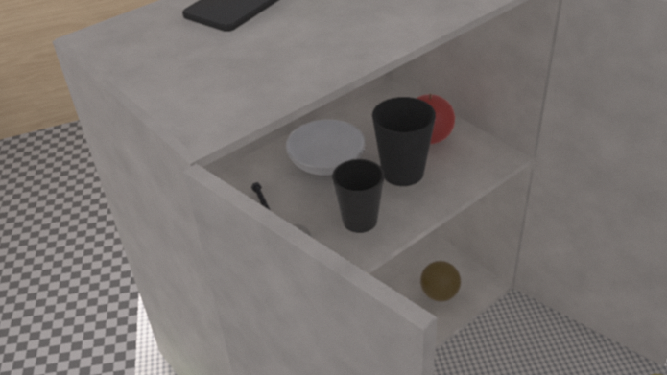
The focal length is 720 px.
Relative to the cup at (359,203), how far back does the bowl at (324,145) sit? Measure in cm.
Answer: 17.8
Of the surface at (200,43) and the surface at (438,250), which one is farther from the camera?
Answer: surface at (438,250)
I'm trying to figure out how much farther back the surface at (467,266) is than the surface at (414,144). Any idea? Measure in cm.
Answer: 31.0
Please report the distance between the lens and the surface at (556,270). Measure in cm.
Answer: 111.3
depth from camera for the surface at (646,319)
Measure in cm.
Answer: 104.6
